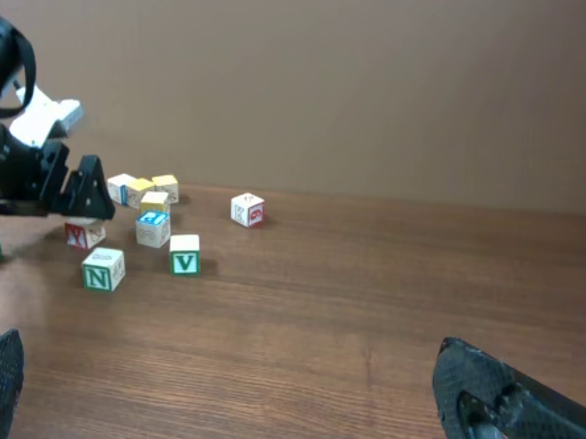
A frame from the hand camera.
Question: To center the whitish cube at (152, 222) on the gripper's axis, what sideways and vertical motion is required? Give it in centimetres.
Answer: left: 8.9 cm, down: 15.1 cm

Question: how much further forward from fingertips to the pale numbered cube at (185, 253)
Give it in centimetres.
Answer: about 29.9 cm

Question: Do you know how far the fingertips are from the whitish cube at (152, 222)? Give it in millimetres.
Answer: about 397 mm

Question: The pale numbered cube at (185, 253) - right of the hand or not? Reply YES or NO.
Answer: NO

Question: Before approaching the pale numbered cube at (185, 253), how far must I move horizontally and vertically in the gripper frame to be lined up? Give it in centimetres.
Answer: left: 4.6 cm, down: 15.7 cm

